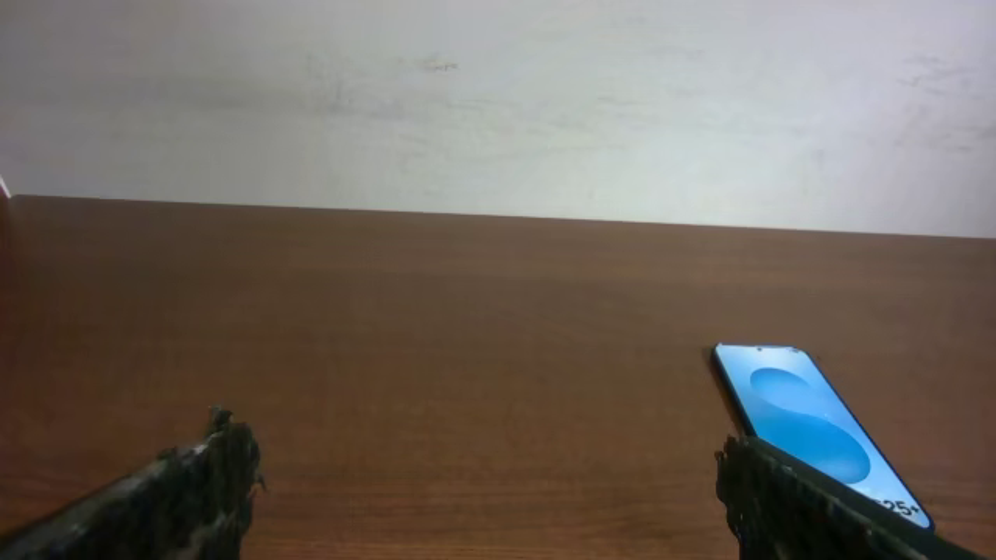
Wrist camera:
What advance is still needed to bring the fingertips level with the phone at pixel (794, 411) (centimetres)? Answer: The phone at pixel (794, 411): 20.0 centimetres.
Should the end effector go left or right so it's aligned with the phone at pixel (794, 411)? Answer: Right, judging by the image.
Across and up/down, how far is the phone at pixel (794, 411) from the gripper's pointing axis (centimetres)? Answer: The gripper should go 20.4 centimetres right and 16.0 centimetres down.
